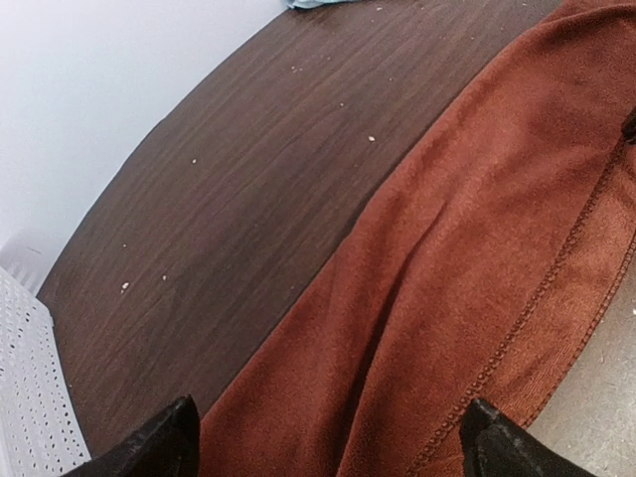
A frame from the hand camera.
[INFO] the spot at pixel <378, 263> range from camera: 0.182 meters.
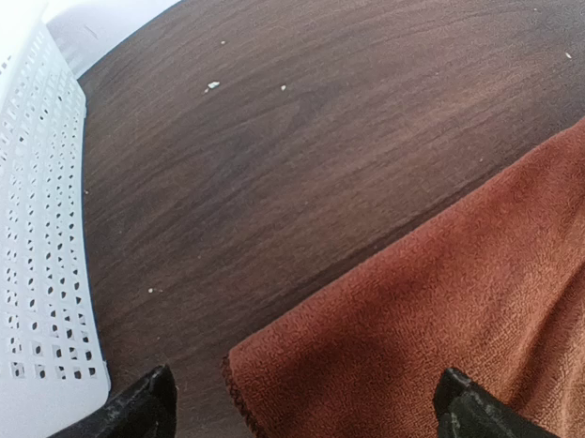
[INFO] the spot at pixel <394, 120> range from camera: 0.156 meters.
